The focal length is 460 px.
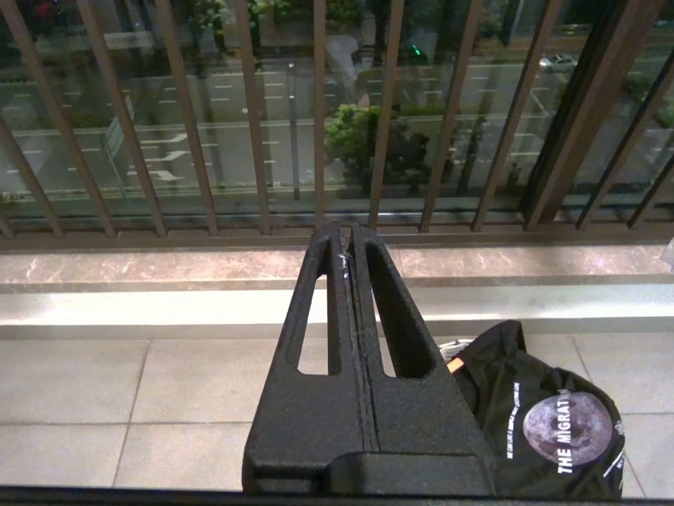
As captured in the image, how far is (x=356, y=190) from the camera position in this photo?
104.7cm

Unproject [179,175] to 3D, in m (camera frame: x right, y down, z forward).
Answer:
(-0.345, -0.170, 0.976)

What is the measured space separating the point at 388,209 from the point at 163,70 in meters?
0.569

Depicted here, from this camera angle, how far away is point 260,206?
1.028 meters

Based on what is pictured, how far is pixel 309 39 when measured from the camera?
78.3 cm

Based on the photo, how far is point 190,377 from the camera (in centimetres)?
117.3

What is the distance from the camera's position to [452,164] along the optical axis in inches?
39.91

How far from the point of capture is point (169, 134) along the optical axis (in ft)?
2.949

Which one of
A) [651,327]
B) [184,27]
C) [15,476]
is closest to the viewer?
[184,27]

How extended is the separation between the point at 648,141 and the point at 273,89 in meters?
0.792

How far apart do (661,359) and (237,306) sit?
113.5cm

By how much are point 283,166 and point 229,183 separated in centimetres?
12.9

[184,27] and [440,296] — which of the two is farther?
[440,296]

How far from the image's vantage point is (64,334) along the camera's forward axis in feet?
3.971

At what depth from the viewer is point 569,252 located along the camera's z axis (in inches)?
44.84

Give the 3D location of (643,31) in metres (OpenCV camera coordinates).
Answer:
(0.519, -0.375, 0.808)

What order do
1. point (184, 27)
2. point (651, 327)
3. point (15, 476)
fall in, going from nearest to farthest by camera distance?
point (184, 27), point (15, 476), point (651, 327)

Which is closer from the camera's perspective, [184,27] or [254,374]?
[184,27]

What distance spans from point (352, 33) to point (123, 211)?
65.3 centimetres

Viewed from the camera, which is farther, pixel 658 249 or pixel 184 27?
pixel 658 249

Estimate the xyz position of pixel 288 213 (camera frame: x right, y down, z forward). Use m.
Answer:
(-0.115, -0.095, 1.080)

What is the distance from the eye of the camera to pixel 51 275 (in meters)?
1.039

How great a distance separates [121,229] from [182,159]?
0.877 feet
